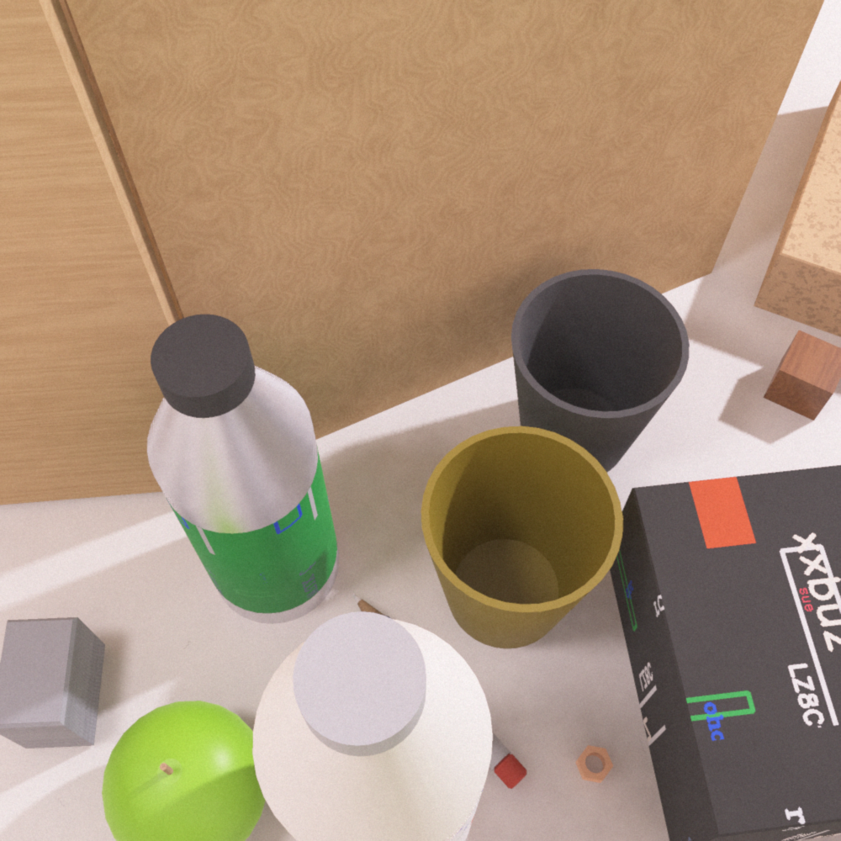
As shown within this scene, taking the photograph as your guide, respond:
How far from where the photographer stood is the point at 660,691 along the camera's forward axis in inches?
15.37

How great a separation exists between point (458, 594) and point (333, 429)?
0.144m

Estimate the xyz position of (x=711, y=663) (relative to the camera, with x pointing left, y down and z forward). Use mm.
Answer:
(-107, 90, 366)

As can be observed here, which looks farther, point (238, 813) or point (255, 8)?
point (238, 813)

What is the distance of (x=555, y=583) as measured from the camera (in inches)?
17.70

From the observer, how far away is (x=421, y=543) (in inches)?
18.24

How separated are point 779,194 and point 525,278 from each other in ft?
0.659

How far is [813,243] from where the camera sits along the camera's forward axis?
1.608ft

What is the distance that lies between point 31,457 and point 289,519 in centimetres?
14.3

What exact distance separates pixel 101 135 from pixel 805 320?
375mm

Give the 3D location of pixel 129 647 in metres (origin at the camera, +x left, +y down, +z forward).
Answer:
(0.129, 0.101, 0.440)

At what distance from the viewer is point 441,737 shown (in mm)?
252

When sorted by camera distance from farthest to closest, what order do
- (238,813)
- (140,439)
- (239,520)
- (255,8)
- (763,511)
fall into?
(140,439)
(763,511)
(238,813)
(239,520)
(255,8)

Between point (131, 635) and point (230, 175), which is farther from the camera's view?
point (131, 635)

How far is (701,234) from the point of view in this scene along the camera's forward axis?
1.629 feet

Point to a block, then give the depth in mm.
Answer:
(50, 683), 390 mm

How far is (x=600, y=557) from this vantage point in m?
0.382

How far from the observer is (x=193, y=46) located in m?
0.274
